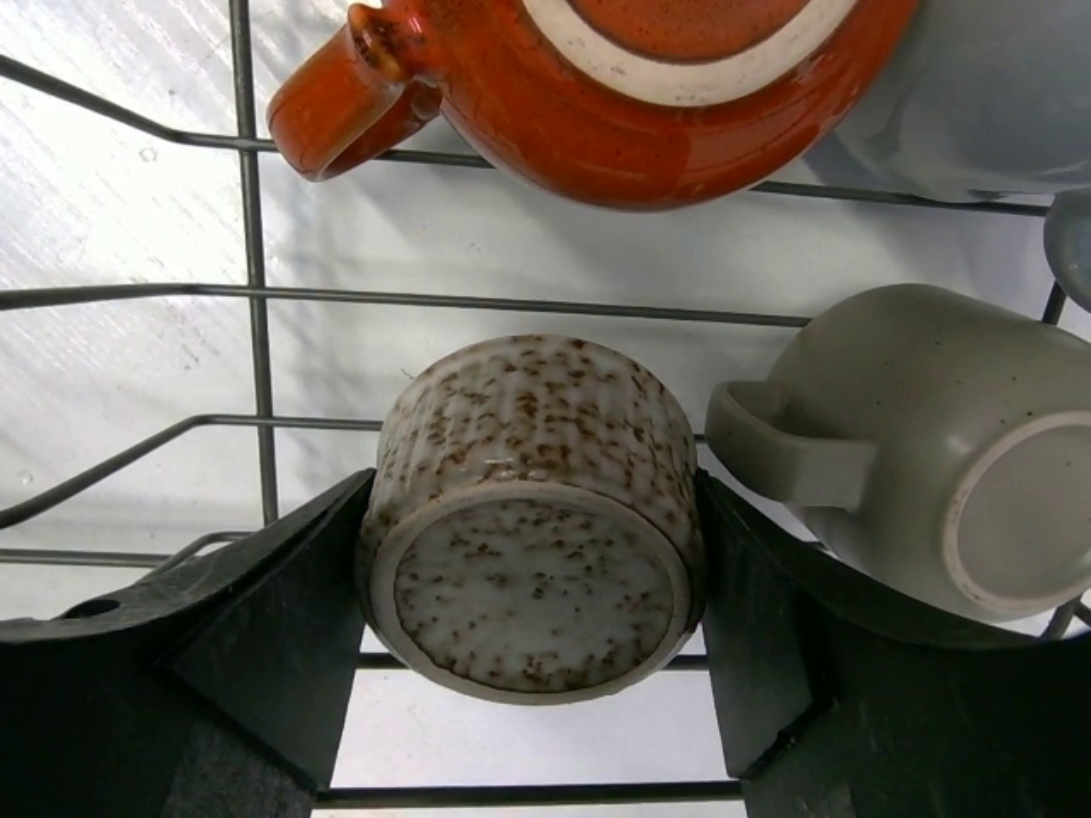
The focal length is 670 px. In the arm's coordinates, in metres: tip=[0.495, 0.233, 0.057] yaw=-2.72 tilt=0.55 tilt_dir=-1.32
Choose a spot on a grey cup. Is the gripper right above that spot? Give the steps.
Grey cup: pixel (921, 459)
Going straight down, the gripper lands at: (535, 489)
Offset right in the image ≈ 0.065 m
Offset up in the image ≈ 0.019 m
Image right, in the arm's axes = (cos(yaw), sin(yaw)) = (cos(-2.72), sin(-2.72)) = (-0.912, -0.409)
Image up, in the arm's axes = (-sin(yaw), cos(yaw)) = (0.409, -0.912)
Move = offset right × image right + offset up × image up = 0.065 × (-0.912, -0.409) + 0.019 × (0.409, -0.912) = (-0.052, -0.044) m
New position = tip + move = (0.495, 0.233) + (-0.052, -0.044) = (0.443, 0.189) m
Length of the move = √((-0.052)² + (-0.044)²) = 0.068 m
Lined up (within 0.02 m)? 0.068 ≥ 0.02, so no
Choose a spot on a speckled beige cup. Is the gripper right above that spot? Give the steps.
Speckled beige cup: pixel (532, 513)
Going straight down, the gripper lands at: (535, 489)
Offset right in the image ≈ -0.002 m
Offset up in the image ≈ 0.014 m, ignoring height (the point only appears below the landing spot because of the viewpoint)
Image right, in the arm's axes = (cos(yaw), sin(yaw)) = (cos(-2.72), sin(-2.72)) = (-0.912, -0.409)
Image up, in the arm's axes = (-sin(yaw), cos(yaw)) = (0.409, -0.912)
Move = offset right × image right + offset up × image up = -0.002 × (-0.912, -0.409) + 0.014 × (0.409, -0.912) = (0.008, -0.012) m
New position = tip + move = (0.495, 0.233) + (0.008, -0.012) = (0.503, 0.221) m
Length of the move = √(0.008² + (-0.012)²) = 0.014 m
Lined up (within 0.02 m)? 0.014 < 0.02, so yes
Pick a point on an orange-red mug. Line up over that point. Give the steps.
Orange-red mug: pixel (650, 86)
Going straight down, the gripper lands at: (535, 489)
Offset right in the image ≈ 0.012 m
Offset up in the image ≈ 0.077 m
Image right, in the arm's axes = (cos(yaw), sin(yaw)) = (cos(-2.72), sin(-2.72)) = (-0.912, -0.409)
Image up, in the arm's axes = (-sin(yaw), cos(yaw)) = (0.409, -0.912)
Move = offset right × image right + offset up × image up = 0.012 × (-0.912, -0.409) + 0.077 × (0.409, -0.912) = (0.021, -0.075) m
New position = tip + move = (0.495, 0.233) + (0.021, -0.075) = (0.516, 0.158) m
Length of the move = √(0.021² + (-0.075)²) = 0.078 m
Lined up before the move (within 0.02 m)? 0.078 ≥ 0.02, so no
